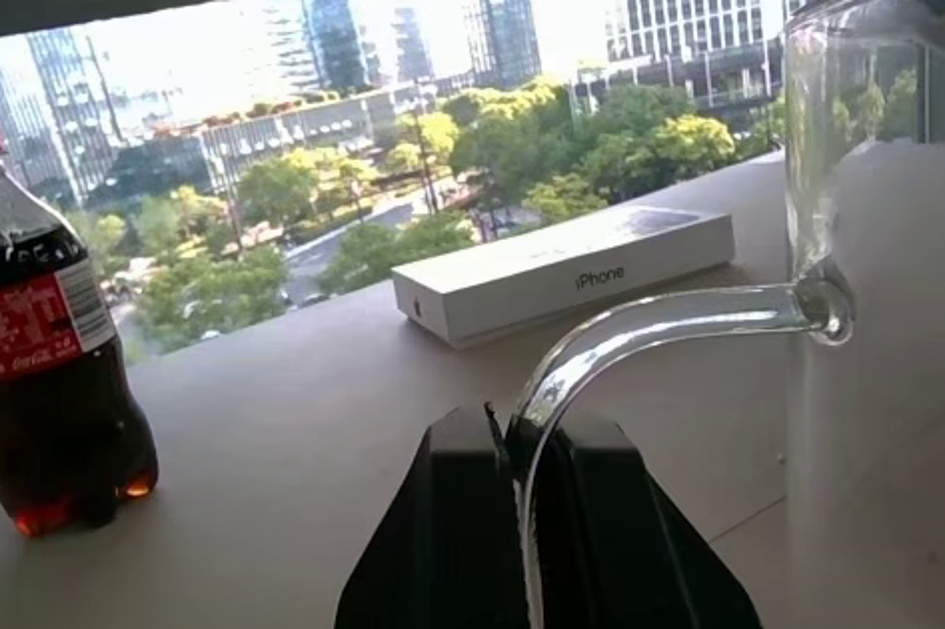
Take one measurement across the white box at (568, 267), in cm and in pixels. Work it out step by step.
Physical span ≈ 19.5 cm
Edge pixels: (406, 313), (730, 223)
Span in the image = √((730 − 406)² + (313 − 223)²) = 336 px
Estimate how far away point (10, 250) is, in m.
0.273
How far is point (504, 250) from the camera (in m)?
0.481
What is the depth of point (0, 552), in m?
0.298
